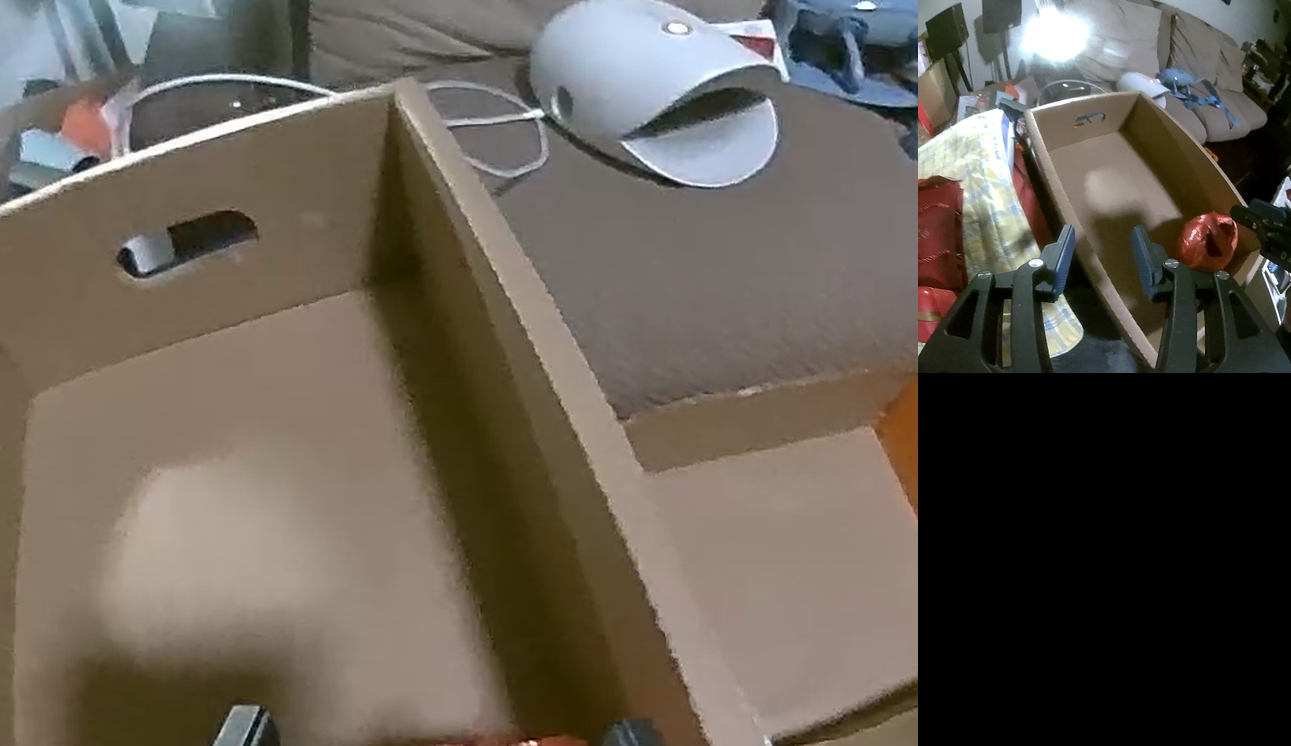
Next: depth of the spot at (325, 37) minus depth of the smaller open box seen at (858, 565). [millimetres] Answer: The spot at (325, 37) is more remote from the camera than the smaller open box seen at (858, 565) by 175 mm.
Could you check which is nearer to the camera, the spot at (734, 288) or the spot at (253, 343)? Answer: From the camera's viewpoint, the closer of the spot at (734, 288) and the spot at (253, 343) is the spot at (253, 343).
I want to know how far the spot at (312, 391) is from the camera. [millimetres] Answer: The distance from the camera to the spot at (312, 391) is 349 mm.
